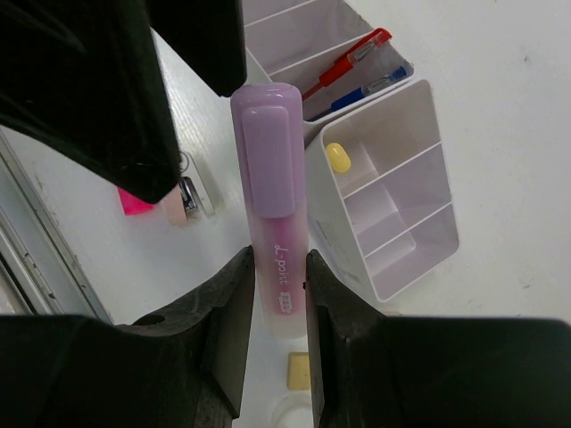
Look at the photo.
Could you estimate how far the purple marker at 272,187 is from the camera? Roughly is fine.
12 centimeters

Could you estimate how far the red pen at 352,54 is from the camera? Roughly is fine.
27 centimeters

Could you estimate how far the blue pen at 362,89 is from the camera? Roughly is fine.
27 centimeters

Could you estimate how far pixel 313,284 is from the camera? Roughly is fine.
10 centimeters

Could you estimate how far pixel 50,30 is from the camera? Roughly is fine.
6 centimeters

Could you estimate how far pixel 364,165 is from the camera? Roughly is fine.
37 centimeters

